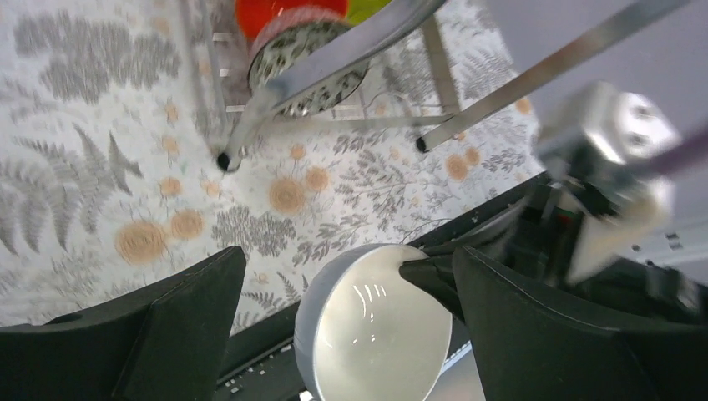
The spot at (146, 230) sits 33 cm from the camera.
Measured from the camera, the farther of the spot at (664, 271) and the spot at (22, 351) is the spot at (664, 271).
Between the spot at (7, 220) and the spot at (499, 206), the object deeper in the scene is the spot at (499, 206).
A straight line from the spot at (664, 271) to the spot at (622, 327) would be 16 cm long.
